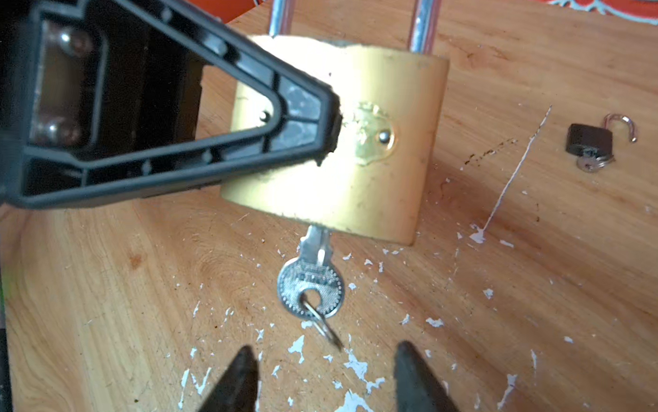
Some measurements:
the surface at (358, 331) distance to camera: 24.1 cm
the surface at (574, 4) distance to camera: 43.1 cm
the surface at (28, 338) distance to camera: 28.6 cm
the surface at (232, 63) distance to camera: 7.9 cm
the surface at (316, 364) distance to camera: 23.4 cm
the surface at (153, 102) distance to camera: 10.0 cm
